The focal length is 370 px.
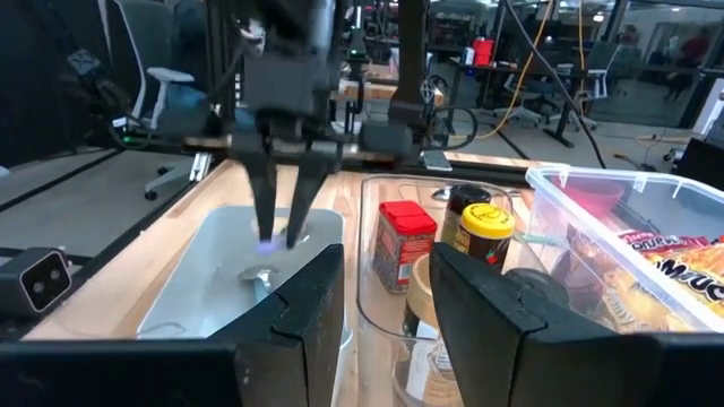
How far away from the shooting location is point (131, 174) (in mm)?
2802

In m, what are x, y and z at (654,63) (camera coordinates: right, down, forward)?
(3.234, -1.533, 4.021)

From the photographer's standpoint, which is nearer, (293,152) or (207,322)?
(293,152)

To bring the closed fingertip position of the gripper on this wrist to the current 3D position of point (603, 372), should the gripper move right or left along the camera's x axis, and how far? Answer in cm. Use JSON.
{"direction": "right", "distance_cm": 2.0}

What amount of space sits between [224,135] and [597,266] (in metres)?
0.328

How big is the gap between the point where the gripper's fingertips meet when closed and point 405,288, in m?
0.308

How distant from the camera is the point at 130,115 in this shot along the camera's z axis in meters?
0.750

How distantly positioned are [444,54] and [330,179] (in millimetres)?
3624

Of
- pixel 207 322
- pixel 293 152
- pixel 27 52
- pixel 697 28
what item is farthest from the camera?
pixel 697 28

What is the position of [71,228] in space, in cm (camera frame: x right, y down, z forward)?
(-163.3, 14.4, 208.2)

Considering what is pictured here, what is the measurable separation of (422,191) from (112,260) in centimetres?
47.5

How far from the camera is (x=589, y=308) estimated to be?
0.309 meters

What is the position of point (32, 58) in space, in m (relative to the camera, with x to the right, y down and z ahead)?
(-2.353, -1.045, 2.641)

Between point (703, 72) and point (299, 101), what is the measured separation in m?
5.399

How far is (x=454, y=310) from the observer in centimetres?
9.6

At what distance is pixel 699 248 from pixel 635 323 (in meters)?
0.114

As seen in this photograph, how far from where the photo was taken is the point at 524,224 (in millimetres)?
589

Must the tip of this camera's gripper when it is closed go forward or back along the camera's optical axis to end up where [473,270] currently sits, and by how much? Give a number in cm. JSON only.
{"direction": "back", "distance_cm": 2.1}

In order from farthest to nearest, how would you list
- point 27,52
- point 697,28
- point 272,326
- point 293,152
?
point 697,28 → point 27,52 → point 293,152 → point 272,326

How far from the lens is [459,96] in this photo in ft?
13.237

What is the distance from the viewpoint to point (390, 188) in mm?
668

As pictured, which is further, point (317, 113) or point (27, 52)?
point (27, 52)

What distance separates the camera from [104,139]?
0.747 m

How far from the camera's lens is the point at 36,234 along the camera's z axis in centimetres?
201.2

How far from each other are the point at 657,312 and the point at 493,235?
0.423ft

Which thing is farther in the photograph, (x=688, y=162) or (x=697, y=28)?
(x=697, y=28)

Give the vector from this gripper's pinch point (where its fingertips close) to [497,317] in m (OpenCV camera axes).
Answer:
(0.016, 0.004, -0.037)
